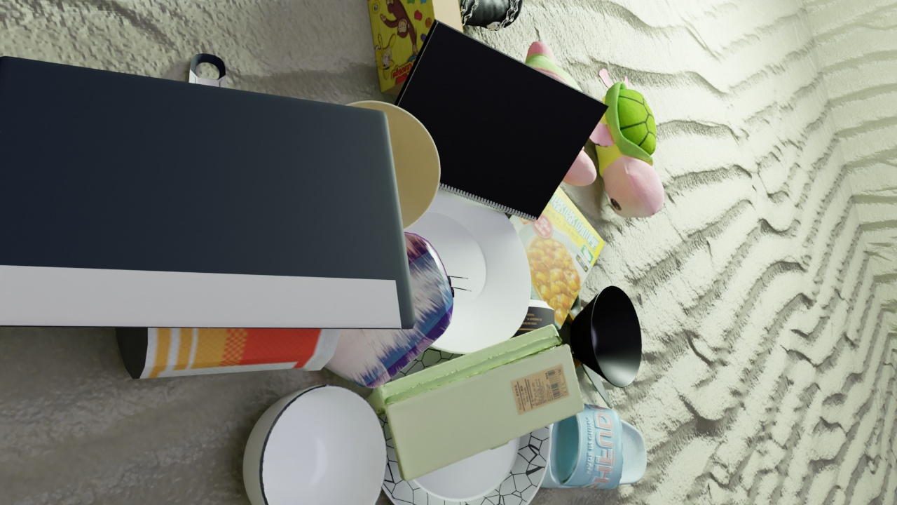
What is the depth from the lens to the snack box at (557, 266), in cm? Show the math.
Edges: (512, 217), (577, 297)
Physical size across the line of sight ≈ 12.7 cm
Apparent size = √((577 - 512)² + (297 - 217)²) = 103 px
Focal length ≈ 640 px
Depth = focal length × physical size / apparent size = 640 × 12.7 / 103 = 78.9 cm
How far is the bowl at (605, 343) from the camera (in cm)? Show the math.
Edges: (616, 286), (617, 387)
Physical size across the line of sight ≈ 12.5 cm
Apparent size = √((617 - 616)² + (387 - 286)²) = 101 px
Depth = focal length × physical size / apparent size = 640 × 12.5 / 101 = 79.2 cm
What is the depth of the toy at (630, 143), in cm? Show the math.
Edges: (606, 69), (624, 217)
Physical size across the line of sight ≈ 21.7 cm
Apparent size = √((624 - 606)² + (217 - 69)²) = 149 px
Depth = focal length × physical size / apparent size = 640 × 21.7 / 149 = 93.2 cm
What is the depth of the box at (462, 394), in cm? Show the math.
Edges: (390, 436), (575, 366)
Physical size across the line of sight ≈ 18.1 cm
Apparent size = √((575 - 390)² + (436 - 366)²) = 198 px
Depth = focal length × physical size / apparent size = 640 × 18.1 / 198 = 58.5 cm
